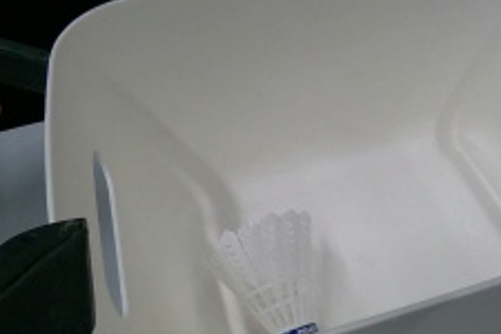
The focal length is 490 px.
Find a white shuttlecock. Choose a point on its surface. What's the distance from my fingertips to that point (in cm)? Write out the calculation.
Where the fingertips would meet: pixel (318, 226), depth ≈ 11.2 cm
White shuttlecock: pixel (272, 270), depth ≈ 27.4 cm
Forward = object depth - fingertip depth = 27.4 - 11.2 = 16.2 cm
Right of the fingertips ≈ -1.3 cm
Down from the fingertips ≈ 3.5 cm
Straight-line distance = √(forward² + right² + down²) = √(16.2² + (-1.3)² + 3.5²) = 16.6 cm
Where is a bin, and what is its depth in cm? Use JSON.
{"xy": [344, 65], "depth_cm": 29.5}
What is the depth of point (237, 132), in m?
0.304
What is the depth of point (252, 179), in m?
0.327
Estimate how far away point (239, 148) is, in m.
0.313
